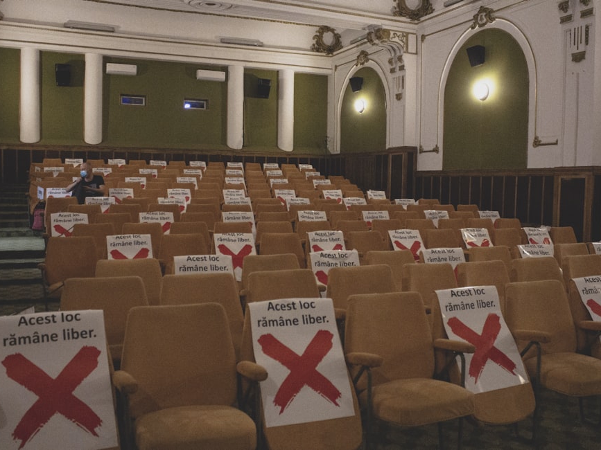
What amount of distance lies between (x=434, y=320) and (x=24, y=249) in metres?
5.07

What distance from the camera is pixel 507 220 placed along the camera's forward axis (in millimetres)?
6918

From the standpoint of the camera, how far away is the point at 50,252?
14.8ft

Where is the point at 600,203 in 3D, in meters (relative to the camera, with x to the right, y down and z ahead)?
(3.92, -0.28, 7.46)

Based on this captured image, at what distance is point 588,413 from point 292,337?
179 cm

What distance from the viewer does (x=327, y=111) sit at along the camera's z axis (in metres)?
14.8

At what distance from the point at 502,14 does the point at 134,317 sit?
855 centimetres

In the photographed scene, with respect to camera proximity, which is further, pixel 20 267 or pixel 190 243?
pixel 20 267

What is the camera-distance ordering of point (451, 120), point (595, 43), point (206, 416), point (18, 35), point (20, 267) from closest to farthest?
1. point (206, 416)
2. point (20, 267)
3. point (595, 43)
4. point (451, 120)
5. point (18, 35)

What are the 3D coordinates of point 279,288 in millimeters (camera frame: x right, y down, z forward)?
(-115, 352, 3192)

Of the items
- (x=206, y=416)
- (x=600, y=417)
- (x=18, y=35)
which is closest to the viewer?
(x=206, y=416)

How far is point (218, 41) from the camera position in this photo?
13.5 metres

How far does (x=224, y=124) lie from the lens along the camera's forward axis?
46.4 ft

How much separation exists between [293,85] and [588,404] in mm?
12022

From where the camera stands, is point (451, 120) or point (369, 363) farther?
point (451, 120)

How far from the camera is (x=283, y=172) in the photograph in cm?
1211

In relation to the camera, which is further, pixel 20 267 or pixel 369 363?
pixel 20 267

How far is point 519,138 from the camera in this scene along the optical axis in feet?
28.9

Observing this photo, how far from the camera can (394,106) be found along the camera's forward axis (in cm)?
1150

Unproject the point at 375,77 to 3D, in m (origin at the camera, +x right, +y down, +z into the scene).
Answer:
(1.62, -3.21, 12.43)

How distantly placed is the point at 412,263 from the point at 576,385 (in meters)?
1.48

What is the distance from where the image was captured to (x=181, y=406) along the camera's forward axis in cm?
232

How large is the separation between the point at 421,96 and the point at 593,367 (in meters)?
8.81
